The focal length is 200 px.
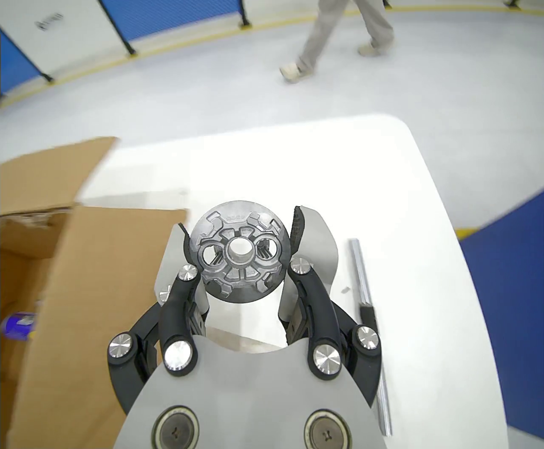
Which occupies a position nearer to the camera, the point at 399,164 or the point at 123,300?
the point at 123,300

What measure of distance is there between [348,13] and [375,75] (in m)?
1.094

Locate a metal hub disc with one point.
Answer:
(240, 255)

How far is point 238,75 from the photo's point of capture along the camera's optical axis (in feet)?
5.554

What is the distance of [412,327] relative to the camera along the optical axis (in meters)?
0.239

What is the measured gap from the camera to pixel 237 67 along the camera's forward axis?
5.721 feet

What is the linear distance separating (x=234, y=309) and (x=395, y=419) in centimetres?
22.5

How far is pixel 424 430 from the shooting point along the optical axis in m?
0.198

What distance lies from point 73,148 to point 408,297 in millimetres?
470

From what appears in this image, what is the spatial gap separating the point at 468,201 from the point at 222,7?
2.732 meters

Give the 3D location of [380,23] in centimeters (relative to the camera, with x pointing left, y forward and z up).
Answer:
(-83.5, 124.1, 137.4)

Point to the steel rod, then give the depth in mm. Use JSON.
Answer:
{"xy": [361, 276], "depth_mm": 265}

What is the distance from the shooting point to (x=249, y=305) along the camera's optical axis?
11.42 inches

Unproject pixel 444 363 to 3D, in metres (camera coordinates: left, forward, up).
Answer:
(-0.216, 0.218, -0.160)

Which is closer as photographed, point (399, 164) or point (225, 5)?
point (399, 164)

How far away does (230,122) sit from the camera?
4.801 ft

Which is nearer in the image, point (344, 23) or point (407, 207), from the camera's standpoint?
point (407, 207)

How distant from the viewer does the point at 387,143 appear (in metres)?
0.353

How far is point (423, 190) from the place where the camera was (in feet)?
1.001
